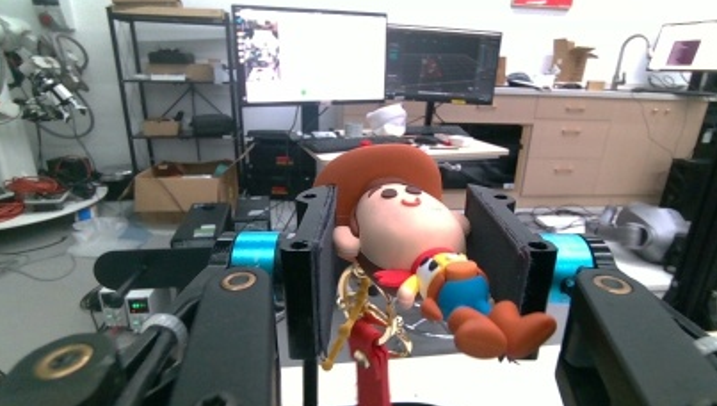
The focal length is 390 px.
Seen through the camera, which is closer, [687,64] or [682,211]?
[682,211]

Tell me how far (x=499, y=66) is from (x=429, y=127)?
92.2 cm

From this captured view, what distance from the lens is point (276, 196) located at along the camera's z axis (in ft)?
9.128

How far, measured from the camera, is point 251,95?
149.7cm

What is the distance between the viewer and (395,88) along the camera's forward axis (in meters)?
1.757

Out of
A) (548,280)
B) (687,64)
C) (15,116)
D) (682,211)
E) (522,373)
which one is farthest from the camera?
(687,64)

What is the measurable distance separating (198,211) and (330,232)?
165.3 cm

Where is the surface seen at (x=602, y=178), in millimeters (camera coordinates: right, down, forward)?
(1775, -175, 2768)

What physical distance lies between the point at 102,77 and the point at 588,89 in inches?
132.73

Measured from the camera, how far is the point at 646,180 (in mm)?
2801

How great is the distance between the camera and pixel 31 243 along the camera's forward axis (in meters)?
2.095

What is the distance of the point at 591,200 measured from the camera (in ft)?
9.267

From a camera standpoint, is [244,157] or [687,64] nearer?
[244,157]

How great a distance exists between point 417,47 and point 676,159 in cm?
214.4

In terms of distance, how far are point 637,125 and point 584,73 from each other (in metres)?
0.573

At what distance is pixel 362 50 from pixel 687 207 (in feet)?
8.025

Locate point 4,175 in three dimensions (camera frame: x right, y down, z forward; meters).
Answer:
(-1.977, -0.154, 2.176)

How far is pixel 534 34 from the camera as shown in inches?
114.21

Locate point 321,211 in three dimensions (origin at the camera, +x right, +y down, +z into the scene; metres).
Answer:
(-0.009, 0.002, 0.094)

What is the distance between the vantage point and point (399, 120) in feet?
5.711

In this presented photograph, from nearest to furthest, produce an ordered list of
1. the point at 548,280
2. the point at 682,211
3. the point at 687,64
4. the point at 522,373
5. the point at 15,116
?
the point at 548,280
the point at 522,373
the point at 15,116
the point at 682,211
the point at 687,64

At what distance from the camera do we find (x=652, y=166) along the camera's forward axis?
9.074 ft

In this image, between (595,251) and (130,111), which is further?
(130,111)
